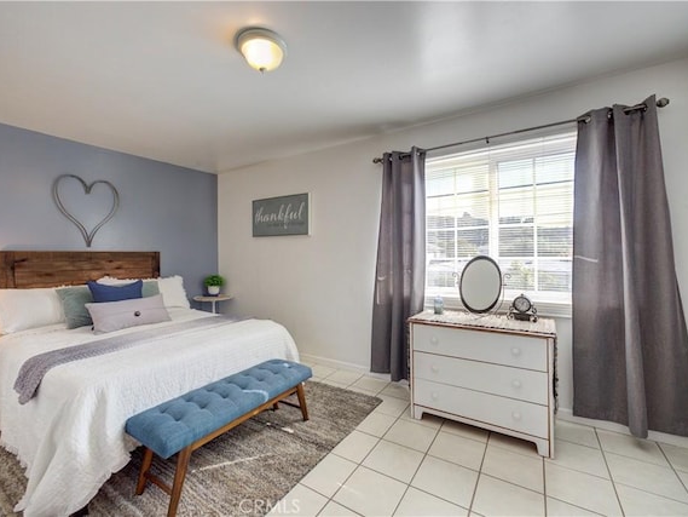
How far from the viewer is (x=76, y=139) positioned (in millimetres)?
2990

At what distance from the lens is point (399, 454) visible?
1.94m

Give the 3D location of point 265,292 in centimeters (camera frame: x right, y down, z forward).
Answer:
(-99, 42, 390)

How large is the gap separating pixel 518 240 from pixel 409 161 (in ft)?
3.64

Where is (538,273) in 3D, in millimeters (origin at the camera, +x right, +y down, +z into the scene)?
(1458, 110, 2407)

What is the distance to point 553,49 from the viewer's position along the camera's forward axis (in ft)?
6.04

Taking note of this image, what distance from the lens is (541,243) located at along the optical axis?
2.39 m

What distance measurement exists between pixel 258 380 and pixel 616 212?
257 cm

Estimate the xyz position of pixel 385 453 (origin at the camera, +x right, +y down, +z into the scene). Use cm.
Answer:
(25, 120, 195)

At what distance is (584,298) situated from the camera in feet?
7.06

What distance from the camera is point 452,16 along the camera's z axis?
1.56 metres

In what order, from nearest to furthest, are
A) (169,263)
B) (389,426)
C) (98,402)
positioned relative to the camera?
(98,402) < (389,426) < (169,263)

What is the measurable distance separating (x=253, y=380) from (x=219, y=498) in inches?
24.1

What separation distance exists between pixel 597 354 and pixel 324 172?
2.76 metres

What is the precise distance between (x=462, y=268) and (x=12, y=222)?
12.8 ft

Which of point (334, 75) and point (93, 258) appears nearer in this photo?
point (334, 75)

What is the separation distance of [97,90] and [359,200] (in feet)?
7.25

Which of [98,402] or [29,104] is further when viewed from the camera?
[29,104]

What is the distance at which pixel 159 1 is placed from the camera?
4.59 ft

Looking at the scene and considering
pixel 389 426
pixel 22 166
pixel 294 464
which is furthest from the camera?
pixel 22 166

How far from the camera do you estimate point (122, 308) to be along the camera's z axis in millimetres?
2519

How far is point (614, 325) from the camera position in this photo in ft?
6.86

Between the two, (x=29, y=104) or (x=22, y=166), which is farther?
(x=22, y=166)
